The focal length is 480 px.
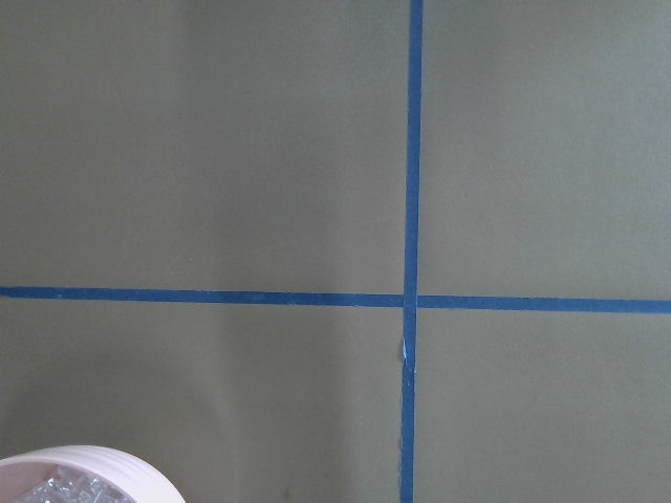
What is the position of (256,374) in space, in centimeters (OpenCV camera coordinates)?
(-6.5, 10.0, 38.9)

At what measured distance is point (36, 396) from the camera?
405 millimetres

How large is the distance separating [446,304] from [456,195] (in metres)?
0.085

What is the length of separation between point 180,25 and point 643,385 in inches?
18.13

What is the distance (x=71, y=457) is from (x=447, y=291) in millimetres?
281

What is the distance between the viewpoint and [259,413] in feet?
1.274

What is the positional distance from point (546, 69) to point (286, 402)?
33.0 cm

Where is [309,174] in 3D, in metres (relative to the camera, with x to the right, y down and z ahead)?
(-0.022, -0.060, 0.387)

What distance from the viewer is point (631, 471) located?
36.3 cm

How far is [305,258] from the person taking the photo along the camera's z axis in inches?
15.23

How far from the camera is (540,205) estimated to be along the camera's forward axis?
37.1cm

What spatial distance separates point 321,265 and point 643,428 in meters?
0.273

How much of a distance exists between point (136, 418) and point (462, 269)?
290 millimetres

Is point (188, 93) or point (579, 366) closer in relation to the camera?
point (579, 366)

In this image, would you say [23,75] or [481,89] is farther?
[23,75]

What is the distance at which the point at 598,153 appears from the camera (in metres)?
0.368

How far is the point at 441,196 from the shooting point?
378 mm

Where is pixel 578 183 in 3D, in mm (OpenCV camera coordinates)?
(184, -50, 369)

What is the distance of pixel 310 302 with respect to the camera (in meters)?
0.386

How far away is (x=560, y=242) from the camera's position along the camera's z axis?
0.370m
